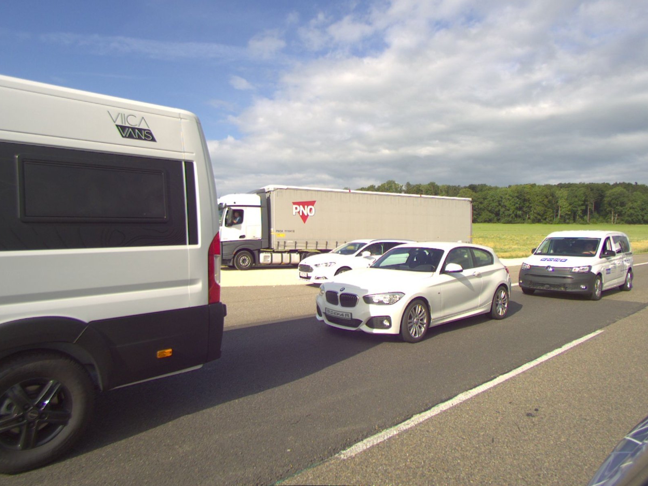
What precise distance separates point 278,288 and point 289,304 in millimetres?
2943

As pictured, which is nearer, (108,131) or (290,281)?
(108,131)

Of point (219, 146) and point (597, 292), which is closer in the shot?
point (219, 146)

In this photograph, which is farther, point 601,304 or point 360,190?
point 360,190

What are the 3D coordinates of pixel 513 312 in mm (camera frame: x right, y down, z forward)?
(3820, 1342, 8229)

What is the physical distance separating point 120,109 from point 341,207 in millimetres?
18928

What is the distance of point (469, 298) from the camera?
268 inches

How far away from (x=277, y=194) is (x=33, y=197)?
51.8ft

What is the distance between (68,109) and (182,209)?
101 cm

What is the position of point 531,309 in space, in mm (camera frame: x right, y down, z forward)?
(4387, 1354, 8625)

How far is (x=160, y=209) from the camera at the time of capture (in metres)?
3.11

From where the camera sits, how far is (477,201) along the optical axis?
25.9 meters

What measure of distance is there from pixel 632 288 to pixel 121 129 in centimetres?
1414

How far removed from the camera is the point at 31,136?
2.57 meters

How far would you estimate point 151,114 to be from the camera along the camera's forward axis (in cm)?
310

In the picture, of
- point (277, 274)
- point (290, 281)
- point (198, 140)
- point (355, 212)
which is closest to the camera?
point (198, 140)

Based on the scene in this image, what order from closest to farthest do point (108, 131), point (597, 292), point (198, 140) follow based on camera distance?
point (108, 131) → point (198, 140) → point (597, 292)

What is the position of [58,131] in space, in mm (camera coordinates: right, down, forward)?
(-1792, -728, 2666)

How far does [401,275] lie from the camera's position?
608cm

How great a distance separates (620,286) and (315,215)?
12991 mm

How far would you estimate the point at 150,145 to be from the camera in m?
3.06

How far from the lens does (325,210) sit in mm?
21228

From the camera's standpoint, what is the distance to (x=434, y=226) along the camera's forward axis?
24.6 metres
